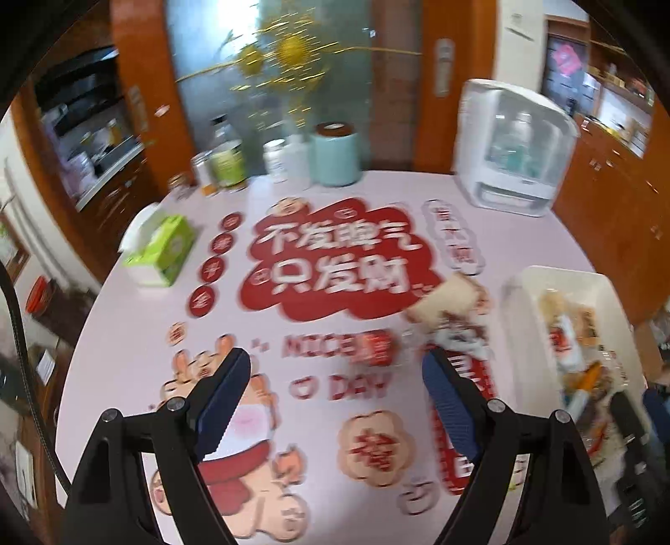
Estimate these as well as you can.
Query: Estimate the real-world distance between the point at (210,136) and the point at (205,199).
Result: 18.2 cm.
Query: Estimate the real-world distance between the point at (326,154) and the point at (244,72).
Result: 31.1 cm.
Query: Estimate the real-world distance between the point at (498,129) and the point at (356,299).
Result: 44.8 cm.
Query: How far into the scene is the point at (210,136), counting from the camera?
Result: 55.5 cm.
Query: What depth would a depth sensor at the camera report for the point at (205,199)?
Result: 57.8 cm.
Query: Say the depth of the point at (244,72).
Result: 43.7 cm.
